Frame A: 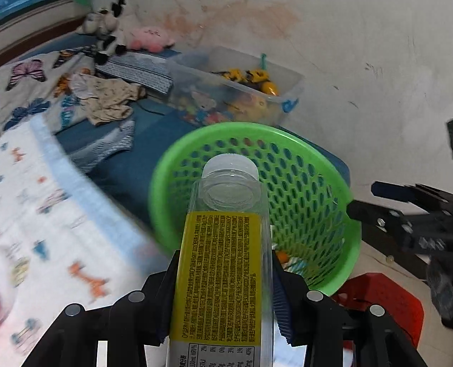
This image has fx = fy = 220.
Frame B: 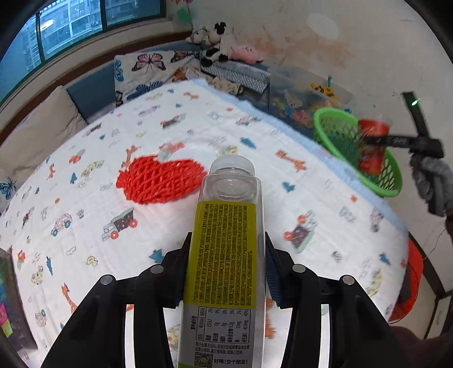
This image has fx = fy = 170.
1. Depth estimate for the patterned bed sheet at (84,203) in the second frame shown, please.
around 195 millimeters
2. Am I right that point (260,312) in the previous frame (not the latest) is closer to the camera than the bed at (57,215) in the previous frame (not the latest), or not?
yes
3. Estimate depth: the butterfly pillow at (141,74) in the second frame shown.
around 751 millimeters
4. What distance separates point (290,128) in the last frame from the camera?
around 296 millimeters
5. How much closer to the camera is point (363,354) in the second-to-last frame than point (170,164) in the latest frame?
137 millimeters
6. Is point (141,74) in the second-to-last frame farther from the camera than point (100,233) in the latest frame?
yes
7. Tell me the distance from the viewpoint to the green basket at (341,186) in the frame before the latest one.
around 294 millimeters
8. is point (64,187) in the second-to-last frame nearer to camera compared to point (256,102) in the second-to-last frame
yes
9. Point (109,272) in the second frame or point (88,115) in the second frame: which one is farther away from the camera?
point (88,115) in the second frame
